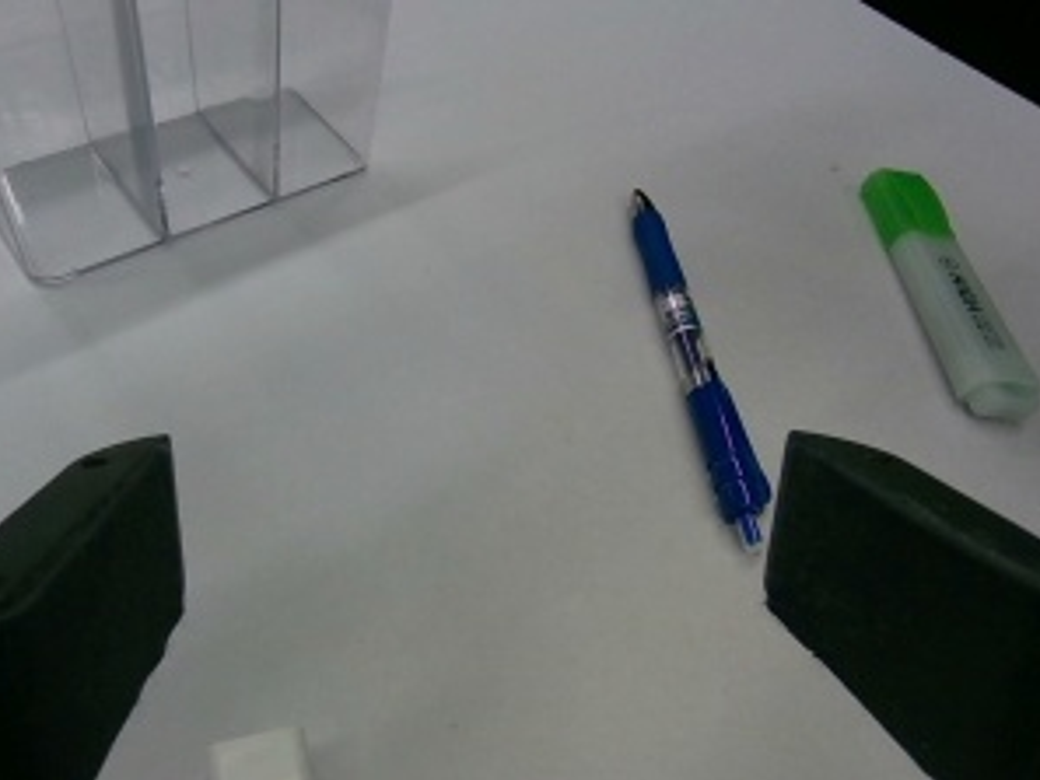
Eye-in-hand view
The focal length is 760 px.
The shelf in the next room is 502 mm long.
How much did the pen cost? Can't tell from the photo.
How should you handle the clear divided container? Grip it gently to avoid cracking it.
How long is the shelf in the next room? 502 mm
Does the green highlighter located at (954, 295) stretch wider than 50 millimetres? no
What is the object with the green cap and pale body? A highlighter.
